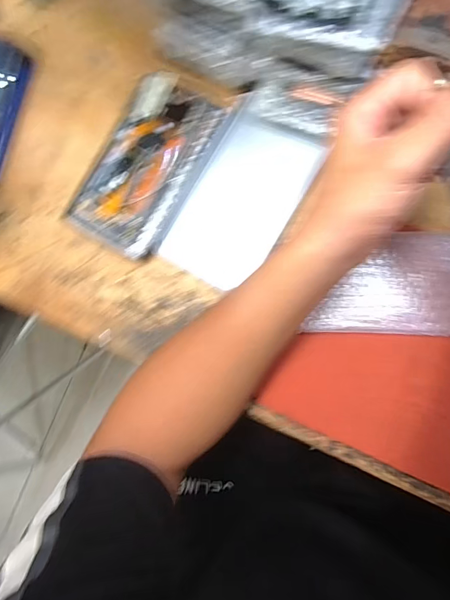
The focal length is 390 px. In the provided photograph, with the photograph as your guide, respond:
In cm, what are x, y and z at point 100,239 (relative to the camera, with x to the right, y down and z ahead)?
(-12.4, -6.1, 38.4)

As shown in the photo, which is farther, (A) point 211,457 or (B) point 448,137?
(A) point 211,457

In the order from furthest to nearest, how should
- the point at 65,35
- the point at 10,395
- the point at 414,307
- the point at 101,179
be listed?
the point at 10,395 > the point at 65,35 > the point at 101,179 > the point at 414,307

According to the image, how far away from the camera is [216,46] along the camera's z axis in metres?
0.322

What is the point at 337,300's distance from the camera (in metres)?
0.340

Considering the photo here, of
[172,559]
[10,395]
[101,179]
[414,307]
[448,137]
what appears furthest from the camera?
[10,395]

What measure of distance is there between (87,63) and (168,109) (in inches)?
4.84

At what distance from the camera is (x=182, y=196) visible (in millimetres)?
375

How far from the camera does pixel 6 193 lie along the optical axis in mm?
416

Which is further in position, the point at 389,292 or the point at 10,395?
the point at 10,395

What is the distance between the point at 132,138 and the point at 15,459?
1.030 meters

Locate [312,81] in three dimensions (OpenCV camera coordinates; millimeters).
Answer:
(74, -183, 315)

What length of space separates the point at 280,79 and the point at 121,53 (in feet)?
0.648

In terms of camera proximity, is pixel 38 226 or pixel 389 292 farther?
pixel 38 226

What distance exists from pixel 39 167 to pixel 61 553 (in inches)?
14.04

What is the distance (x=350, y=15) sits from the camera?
244mm

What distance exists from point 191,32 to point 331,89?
129 millimetres

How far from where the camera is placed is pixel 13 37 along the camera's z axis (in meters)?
0.417

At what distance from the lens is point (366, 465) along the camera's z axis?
0.337 metres

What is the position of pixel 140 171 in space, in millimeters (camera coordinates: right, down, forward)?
(-81, -124, 367)

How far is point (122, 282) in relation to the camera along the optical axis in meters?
0.387

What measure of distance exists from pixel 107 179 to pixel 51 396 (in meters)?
0.894

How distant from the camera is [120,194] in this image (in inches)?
14.48
